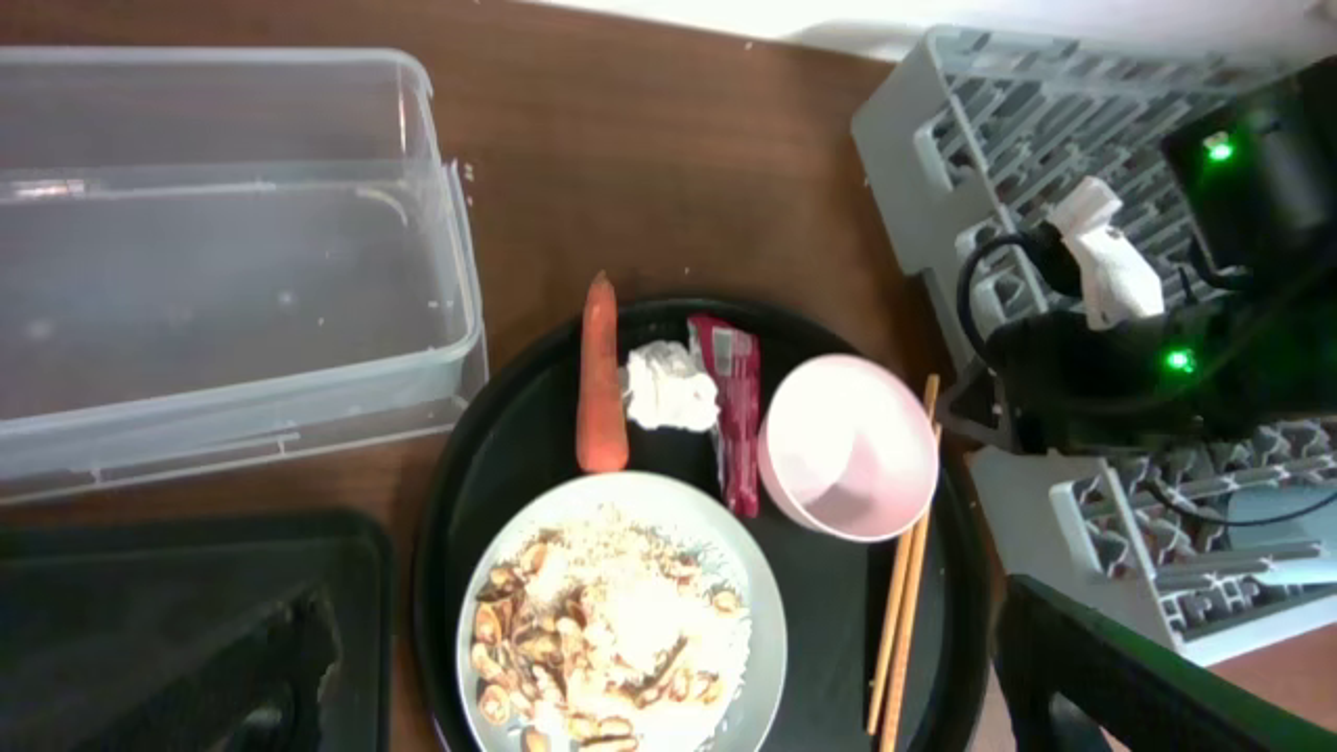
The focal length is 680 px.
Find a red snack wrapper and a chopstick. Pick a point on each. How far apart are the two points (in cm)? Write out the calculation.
Red snack wrapper: at (725, 347), depth: about 46.7 cm
Chopstick: at (907, 571), depth: about 44.1 cm
Difference in the image plane: about 18.8 cm
Depth difference = 46.7 - 44.1 = 2.6 cm
Total distance = sqrt(difference in the image plane^2 + depth difference^2) = sqrt(18.8^2 + 2.6^2) = 19.0 cm
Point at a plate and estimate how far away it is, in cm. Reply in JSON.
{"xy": [657, 502], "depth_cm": 41.2}
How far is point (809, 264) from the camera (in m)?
0.535
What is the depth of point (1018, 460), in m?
0.464
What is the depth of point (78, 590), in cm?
32.7
